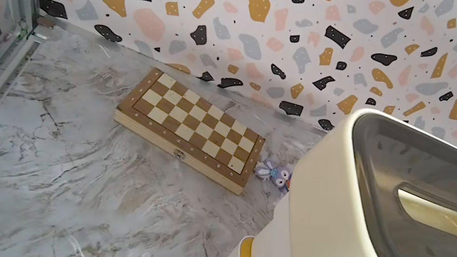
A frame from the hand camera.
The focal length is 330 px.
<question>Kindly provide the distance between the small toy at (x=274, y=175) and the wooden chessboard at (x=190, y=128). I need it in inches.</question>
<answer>6.7 inches</answer>
